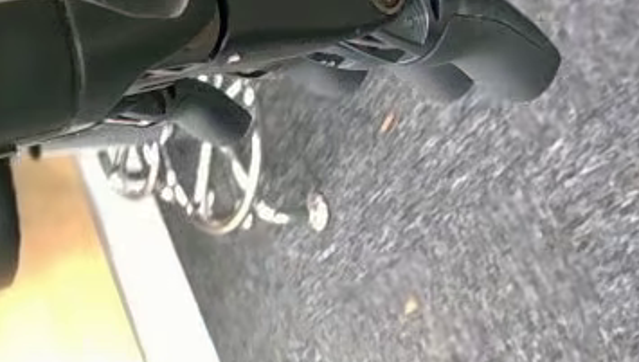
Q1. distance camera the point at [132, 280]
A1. It's 0.781 metres away.

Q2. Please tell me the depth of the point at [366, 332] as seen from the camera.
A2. 0.645 metres, roughly.

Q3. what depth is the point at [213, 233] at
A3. The camera is 0.800 metres from the point at [213, 233].

